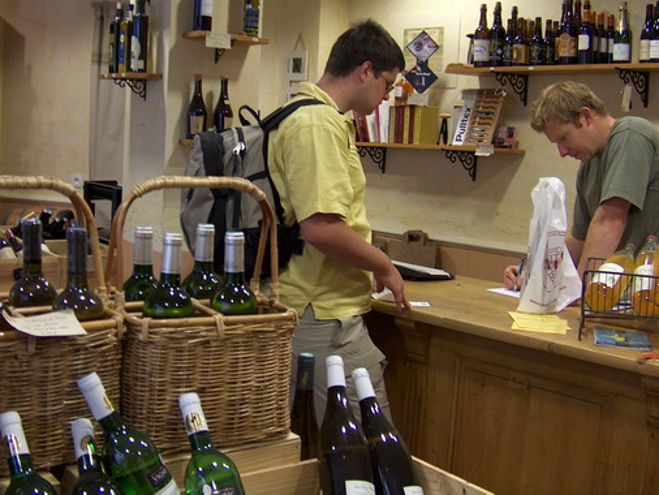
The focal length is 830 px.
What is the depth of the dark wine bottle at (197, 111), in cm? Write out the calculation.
Endpoints: (197, 75), (197, 134)
True span ≈ 27.0 cm
Span in pixels = 134 - 75 = 59 px
Distance = focal length · true span / span in pixels = 830 · 27.0 / 59 = 379.8 cm
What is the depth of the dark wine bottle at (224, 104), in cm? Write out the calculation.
Endpoints: (223, 77), (223, 130)
True span ≈ 24.6 cm
Span in pixels = 130 - 77 = 53 px
Distance = focal length · true span / span in pixels = 830 · 24.6 / 53 = 385.2 cm
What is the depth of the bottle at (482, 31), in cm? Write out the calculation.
Endpoints: (483, 3), (480, 66)
True span ≈ 31.1 cm
Span in pixels = √((483 - 480)² + (66 - 3)²) = 63 px
Distance = focal length · true span / span in pixels = 830 · 31.1 / 63 = 409.7 cm
